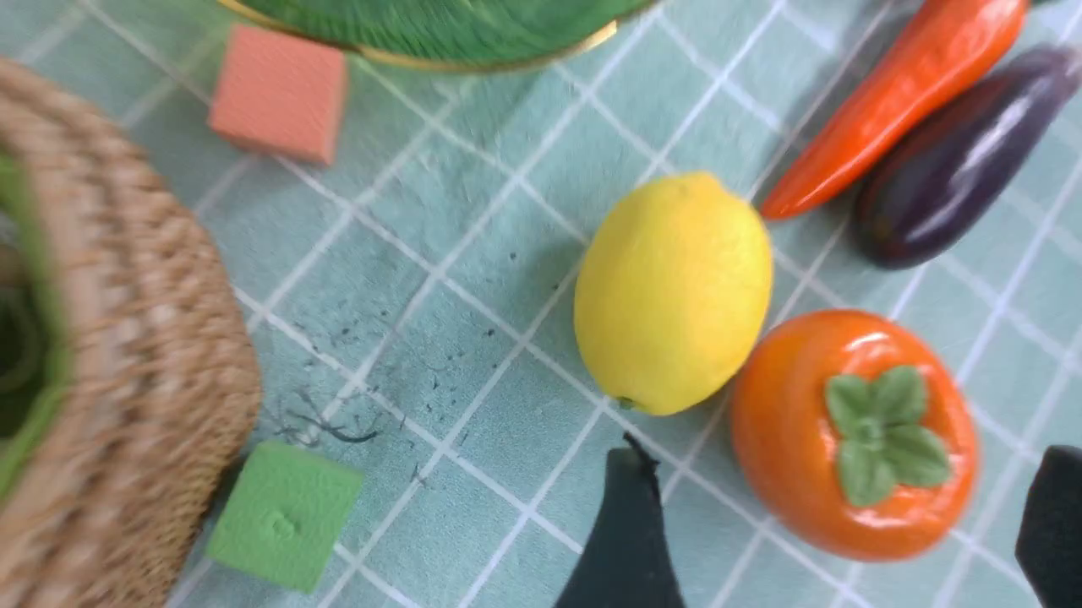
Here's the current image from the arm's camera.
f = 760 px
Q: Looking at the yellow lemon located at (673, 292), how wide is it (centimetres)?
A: approximately 6.4 centimetres
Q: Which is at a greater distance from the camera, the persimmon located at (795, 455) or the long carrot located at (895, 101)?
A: the long carrot
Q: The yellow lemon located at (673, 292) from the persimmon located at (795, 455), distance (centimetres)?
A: approximately 6.7 centimetres
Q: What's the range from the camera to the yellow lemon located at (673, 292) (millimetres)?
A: approximately 237 millimetres
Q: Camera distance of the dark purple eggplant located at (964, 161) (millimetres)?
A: approximately 301 millimetres
